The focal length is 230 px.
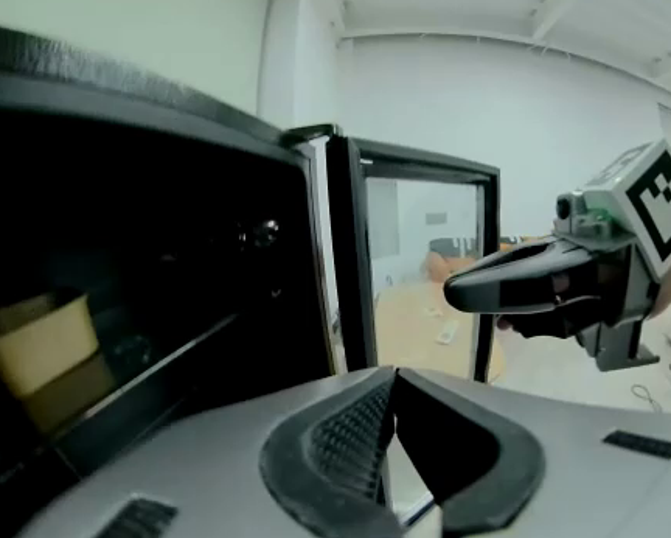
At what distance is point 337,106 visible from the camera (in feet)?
6.44

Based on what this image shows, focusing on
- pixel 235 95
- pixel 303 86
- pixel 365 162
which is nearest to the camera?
pixel 365 162

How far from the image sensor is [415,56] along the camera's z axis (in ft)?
5.59

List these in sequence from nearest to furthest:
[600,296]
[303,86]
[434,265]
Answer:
[600,296]
[434,265]
[303,86]

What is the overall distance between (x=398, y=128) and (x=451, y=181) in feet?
6.58

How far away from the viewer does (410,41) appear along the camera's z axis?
1664 millimetres

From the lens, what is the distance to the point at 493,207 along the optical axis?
1.371ft

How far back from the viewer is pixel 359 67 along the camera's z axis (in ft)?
6.14

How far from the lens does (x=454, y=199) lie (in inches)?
15.35

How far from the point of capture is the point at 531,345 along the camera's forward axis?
128.6cm

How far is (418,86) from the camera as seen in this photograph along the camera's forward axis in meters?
1.78

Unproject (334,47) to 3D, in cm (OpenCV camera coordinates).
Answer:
(-13.0, -210.3, 173.6)

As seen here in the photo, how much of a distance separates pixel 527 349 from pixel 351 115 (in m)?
2.54

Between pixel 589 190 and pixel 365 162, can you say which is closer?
pixel 589 190

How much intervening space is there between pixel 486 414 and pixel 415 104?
98.71 inches

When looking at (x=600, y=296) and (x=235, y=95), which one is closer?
(x=600, y=296)

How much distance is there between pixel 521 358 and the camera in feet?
4.03

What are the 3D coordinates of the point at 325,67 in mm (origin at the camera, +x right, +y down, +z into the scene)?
(-167, -1617, 1555)

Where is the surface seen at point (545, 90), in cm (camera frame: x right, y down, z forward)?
(210.1, -190.0, 140.5)

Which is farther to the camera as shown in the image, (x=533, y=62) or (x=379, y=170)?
(x=533, y=62)

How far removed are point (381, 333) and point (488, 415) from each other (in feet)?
1.00

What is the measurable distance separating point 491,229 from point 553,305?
407 mm

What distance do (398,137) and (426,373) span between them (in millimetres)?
2341
